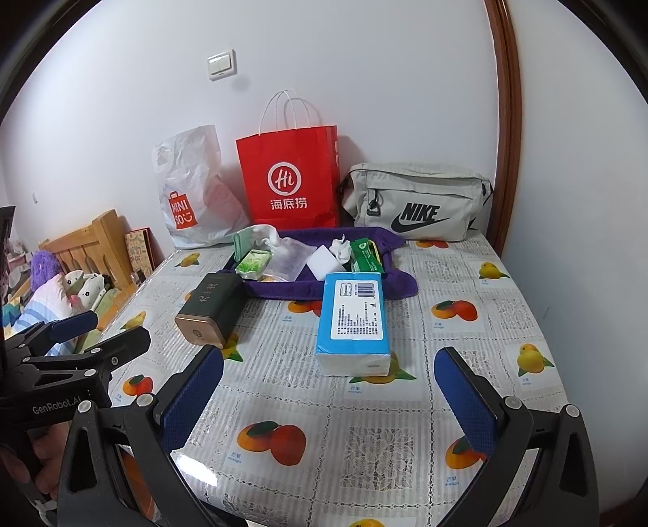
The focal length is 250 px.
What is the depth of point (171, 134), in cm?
61.0
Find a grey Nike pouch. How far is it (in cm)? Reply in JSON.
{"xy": [417, 199], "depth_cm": 53.5}
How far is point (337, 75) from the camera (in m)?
0.501
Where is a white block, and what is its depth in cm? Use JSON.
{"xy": [324, 264], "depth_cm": 45.5}
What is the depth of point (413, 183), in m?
0.536
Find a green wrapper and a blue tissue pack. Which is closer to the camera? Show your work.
Green wrapper: at (366, 253), depth ≈ 47.5 cm
Blue tissue pack: at (353, 320), depth ≈ 31.9 cm
Comparison: 31.9 < 47.5
Closer: blue tissue pack
